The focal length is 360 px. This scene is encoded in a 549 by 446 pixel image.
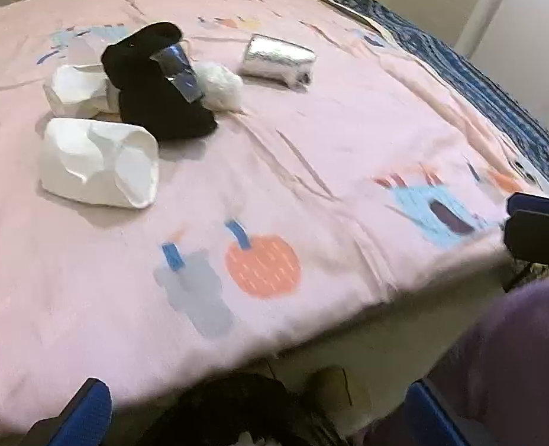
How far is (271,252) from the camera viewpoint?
22.1 centimetres

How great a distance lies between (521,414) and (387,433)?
0.581ft

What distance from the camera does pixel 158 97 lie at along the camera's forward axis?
9.88 inches

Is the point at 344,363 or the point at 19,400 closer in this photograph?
the point at 19,400

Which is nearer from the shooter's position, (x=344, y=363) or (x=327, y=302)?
(x=327, y=302)

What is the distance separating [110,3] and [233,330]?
0.68 meters

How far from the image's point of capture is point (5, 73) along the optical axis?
0.33 meters

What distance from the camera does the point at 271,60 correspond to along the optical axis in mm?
379

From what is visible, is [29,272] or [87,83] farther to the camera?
[87,83]

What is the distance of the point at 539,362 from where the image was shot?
7.47 inches

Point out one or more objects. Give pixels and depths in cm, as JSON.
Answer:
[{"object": "black sock", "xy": [163, 97], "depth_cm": 25.1}, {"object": "pink bedspread", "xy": [317, 162], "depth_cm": 30.8}, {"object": "blue patterned cloth", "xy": [453, 61], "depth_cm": 84.4}, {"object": "shiny wrapper", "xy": [178, 70], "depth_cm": 25.4}, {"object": "white tissue ball", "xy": [222, 85], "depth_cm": 30.9}, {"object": "silver can", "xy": [278, 58], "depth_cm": 37.9}]

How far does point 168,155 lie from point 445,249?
0.748 feet

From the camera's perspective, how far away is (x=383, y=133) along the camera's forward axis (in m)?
0.39

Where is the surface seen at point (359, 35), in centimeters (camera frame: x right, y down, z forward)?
(18.4, -41.1, 70.4)

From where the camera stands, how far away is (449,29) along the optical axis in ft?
4.28

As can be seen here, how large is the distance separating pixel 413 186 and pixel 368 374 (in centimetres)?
40.9

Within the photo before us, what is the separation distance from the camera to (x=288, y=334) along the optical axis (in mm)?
187

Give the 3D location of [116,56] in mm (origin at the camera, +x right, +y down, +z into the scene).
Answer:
(-114, -129, 234)
